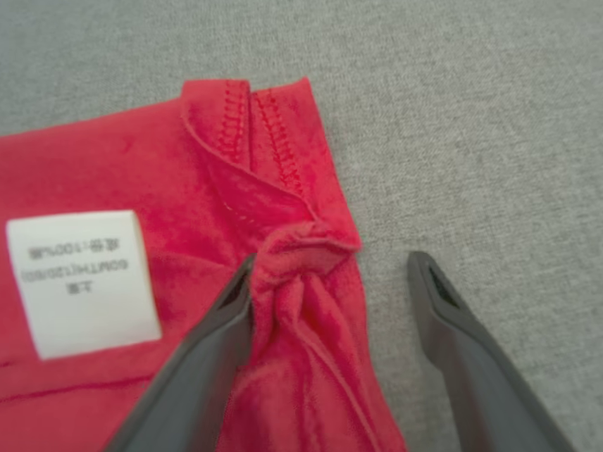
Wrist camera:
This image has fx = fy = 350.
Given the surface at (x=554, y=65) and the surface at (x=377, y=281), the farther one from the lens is the surface at (x=554, y=65).
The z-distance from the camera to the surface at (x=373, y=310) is 92 millimeters.
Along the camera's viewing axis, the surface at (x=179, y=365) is 69 millimeters out.
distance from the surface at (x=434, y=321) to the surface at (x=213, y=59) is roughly 127 millimeters
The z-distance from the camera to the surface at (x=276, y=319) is 90 millimeters.
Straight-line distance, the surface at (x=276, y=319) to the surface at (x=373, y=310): 26 millimeters.
